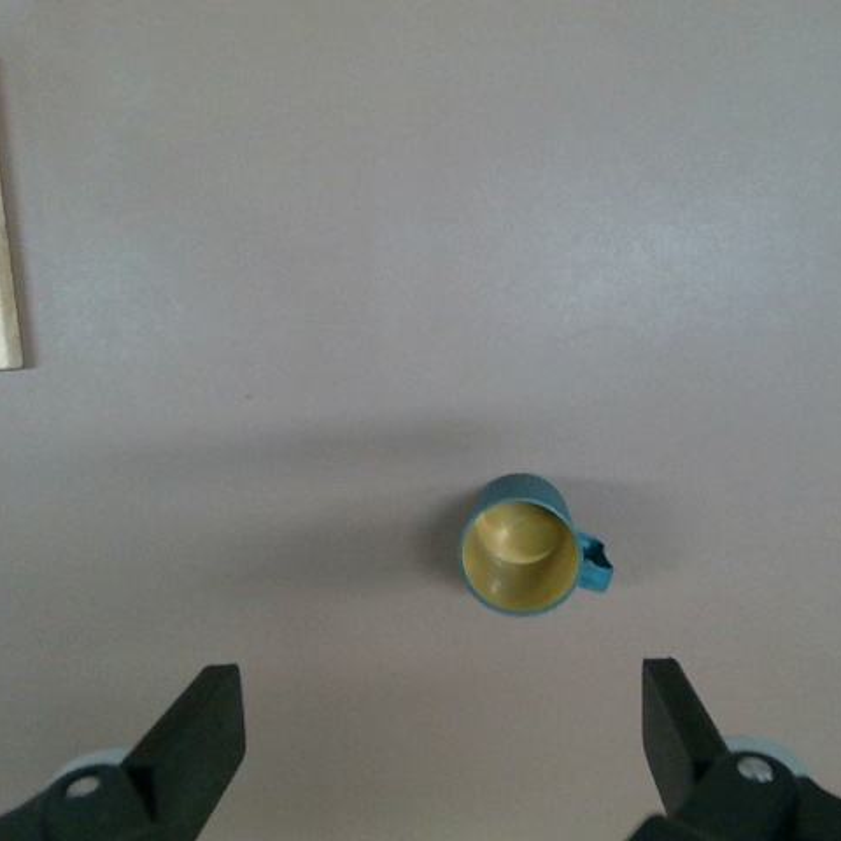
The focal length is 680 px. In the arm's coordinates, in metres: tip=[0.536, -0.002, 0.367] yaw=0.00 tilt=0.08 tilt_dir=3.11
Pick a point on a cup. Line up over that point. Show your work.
Cup: at (519, 547)
Going straight down, the gripper lands at: (510, 443)
Error right in the image ≈ 0.007 m
Error up in the image ≈ -0.084 m
Image right, in the arm's axes = (cos(yaw), sin(yaw)) = (cos(0.00), sin(0.00)) = (1.000, 0.000)
Image up, in the arm's axes = (-sin(yaw), cos(yaw)) = (0.000, 1.000)
Move = error right × image right + error up × image up = 0.007 × (1.000, 0.000) + (-0.084) × (0.000, 1.000) = (0.007, -0.084) m
Target = tip + move = (0.536, -0.002) + (0.007, -0.084) = (0.543, -0.086) m
Distance to move = √(0.007² + (-0.084)²) = 0.084 m
Lined up already (within 0.02 m)? 0.084 ≥ 0.02, so no
